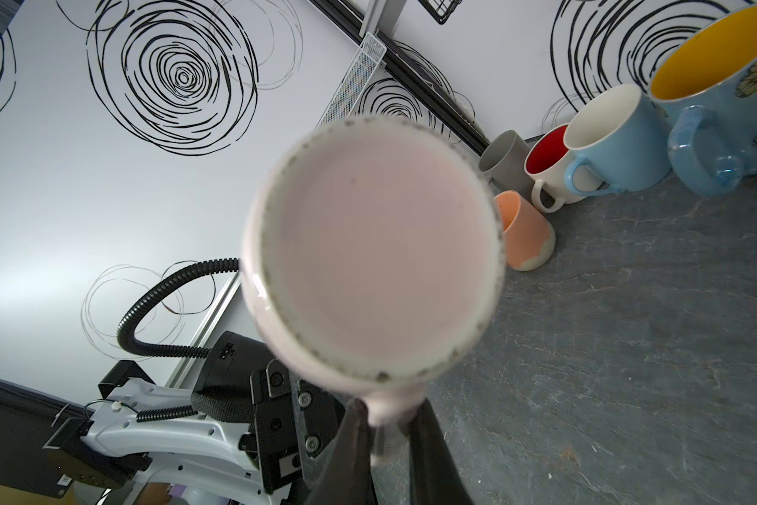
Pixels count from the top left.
- Going to the orange mug after the handle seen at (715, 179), would the gripper head left or right?
= left
- Turn the picture a full 360 degrees. Is the handle now to the left or right of the orange mug?
= right
- If the handle and the orange mug swapped places, would the handle end up farther from the camera than it is now?
= yes
